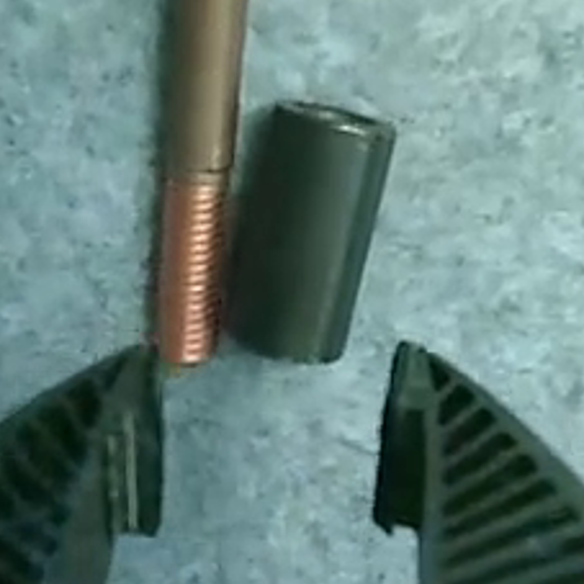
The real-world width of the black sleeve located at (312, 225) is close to 0.019 m.
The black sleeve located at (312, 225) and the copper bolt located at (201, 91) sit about 0.024 m from each other.
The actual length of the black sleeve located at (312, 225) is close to 0.036 m.
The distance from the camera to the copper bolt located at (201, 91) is 0.159 m.
